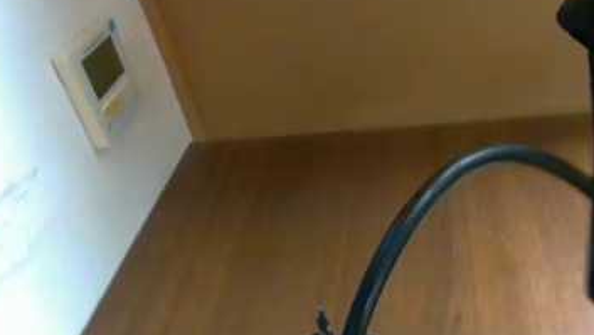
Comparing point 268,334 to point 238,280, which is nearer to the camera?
point 268,334

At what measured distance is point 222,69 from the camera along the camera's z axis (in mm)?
871

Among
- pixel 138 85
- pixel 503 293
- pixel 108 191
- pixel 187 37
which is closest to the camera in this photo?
pixel 503 293

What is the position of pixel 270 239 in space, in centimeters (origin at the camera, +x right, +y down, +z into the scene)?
(-3.3, 9.3, 70.7)

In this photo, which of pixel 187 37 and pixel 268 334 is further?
pixel 187 37

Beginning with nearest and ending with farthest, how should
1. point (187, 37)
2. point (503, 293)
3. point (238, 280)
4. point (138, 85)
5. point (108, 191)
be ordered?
1. point (503, 293)
2. point (238, 280)
3. point (108, 191)
4. point (138, 85)
5. point (187, 37)

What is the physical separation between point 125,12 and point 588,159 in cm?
66.3

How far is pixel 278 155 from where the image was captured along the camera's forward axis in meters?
0.864

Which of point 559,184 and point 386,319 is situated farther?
point 559,184

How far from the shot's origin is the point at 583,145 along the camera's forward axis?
72.8 centimetres

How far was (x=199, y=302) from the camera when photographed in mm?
645

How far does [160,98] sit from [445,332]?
54.9 cm

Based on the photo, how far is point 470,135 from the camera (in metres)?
0.806

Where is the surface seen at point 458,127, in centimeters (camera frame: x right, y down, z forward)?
(25.1, -6.3, 82.9)

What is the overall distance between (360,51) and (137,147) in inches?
13.62

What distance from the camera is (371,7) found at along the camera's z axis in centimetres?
76.0

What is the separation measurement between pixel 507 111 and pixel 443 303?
14.71 inches

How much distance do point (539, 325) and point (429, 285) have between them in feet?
0.396

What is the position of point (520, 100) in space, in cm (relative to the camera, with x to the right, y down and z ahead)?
(33.6, -10.1, 79.1)

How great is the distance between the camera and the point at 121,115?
2.397 feet

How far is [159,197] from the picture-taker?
834mm

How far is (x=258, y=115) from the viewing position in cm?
90.3

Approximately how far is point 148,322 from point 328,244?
22.5 cm
